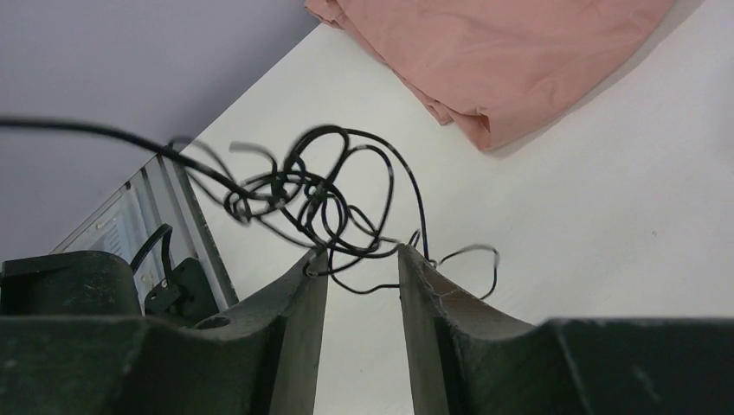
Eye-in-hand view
Question: How far does the TCP still need to travel forward to reach the level of the pink cloth at <498, 60>?
Answer: about 20.2 cm

Question: To grab the pink cloth at <498, 60>, do I steer left or right?
Answer: right

